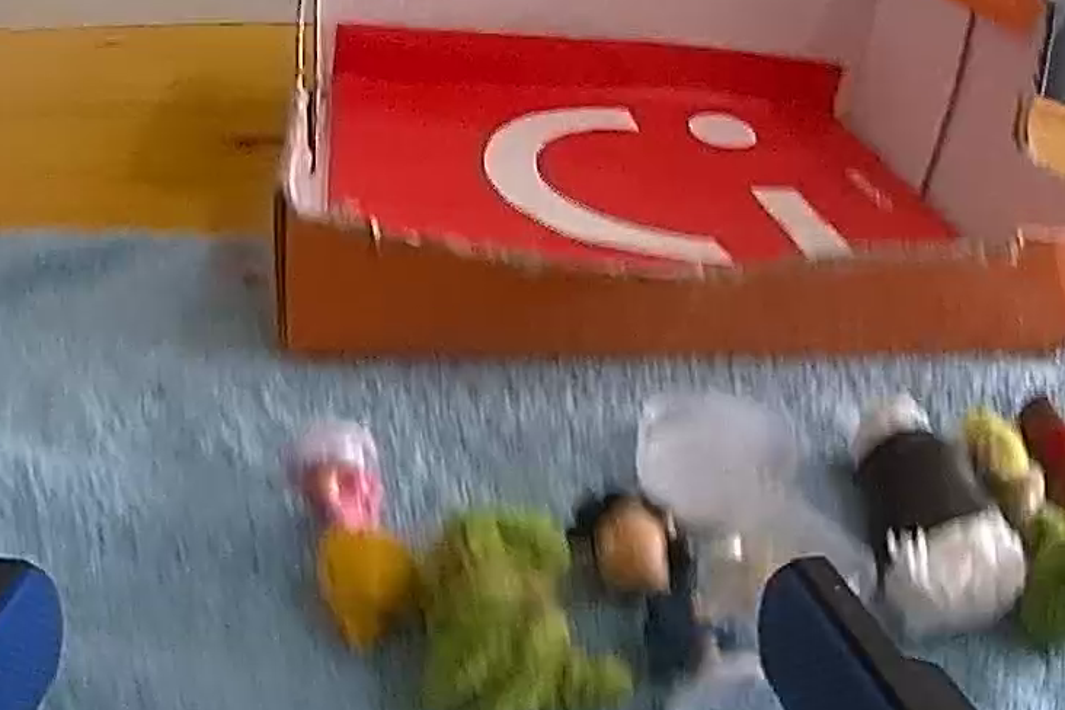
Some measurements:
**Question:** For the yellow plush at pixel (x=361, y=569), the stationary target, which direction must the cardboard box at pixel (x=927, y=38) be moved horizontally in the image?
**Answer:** left

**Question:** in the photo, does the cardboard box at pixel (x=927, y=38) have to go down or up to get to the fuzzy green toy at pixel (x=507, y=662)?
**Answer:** down

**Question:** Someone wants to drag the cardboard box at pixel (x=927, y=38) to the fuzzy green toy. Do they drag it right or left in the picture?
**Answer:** left

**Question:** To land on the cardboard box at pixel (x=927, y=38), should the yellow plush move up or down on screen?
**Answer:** up

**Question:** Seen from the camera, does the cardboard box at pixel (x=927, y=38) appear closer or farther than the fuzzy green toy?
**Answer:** farther

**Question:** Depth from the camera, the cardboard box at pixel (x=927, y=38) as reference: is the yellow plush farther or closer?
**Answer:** closer

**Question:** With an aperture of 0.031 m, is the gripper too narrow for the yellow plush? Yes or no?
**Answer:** no

